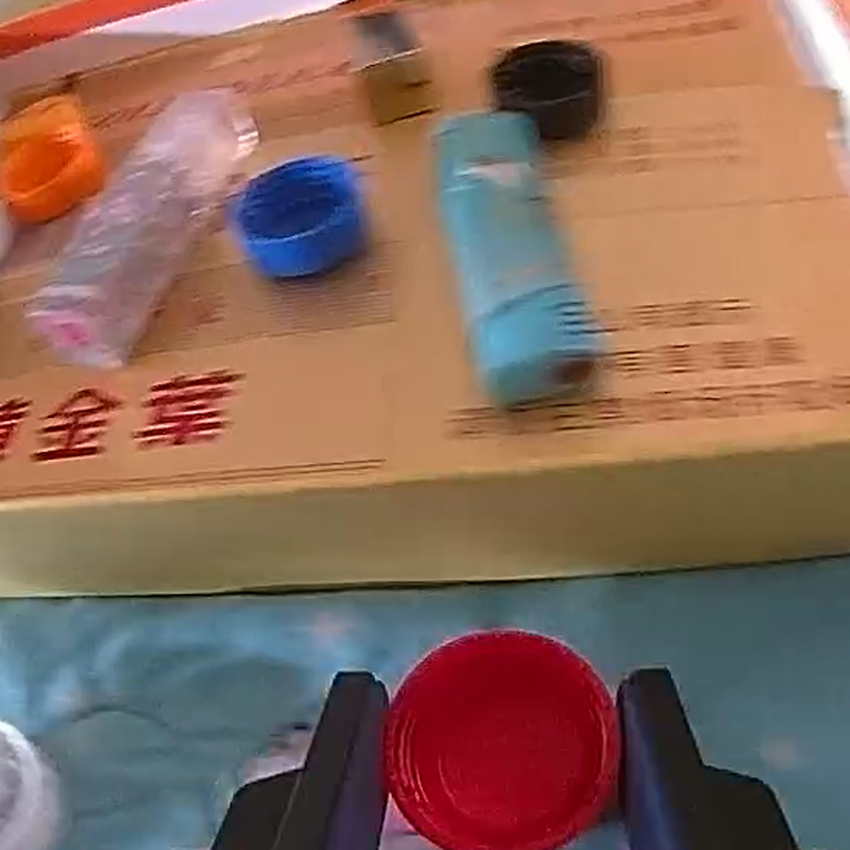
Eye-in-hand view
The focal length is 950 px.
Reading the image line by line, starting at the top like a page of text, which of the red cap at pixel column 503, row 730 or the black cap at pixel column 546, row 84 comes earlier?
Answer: The black cap.
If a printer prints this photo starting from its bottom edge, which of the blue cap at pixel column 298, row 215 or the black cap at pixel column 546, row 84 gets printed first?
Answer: The blue cap.
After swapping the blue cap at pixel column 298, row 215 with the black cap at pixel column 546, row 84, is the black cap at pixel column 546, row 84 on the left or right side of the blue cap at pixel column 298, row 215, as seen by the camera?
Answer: Left.
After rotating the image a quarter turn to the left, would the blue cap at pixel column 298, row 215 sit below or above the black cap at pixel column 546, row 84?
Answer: Below.
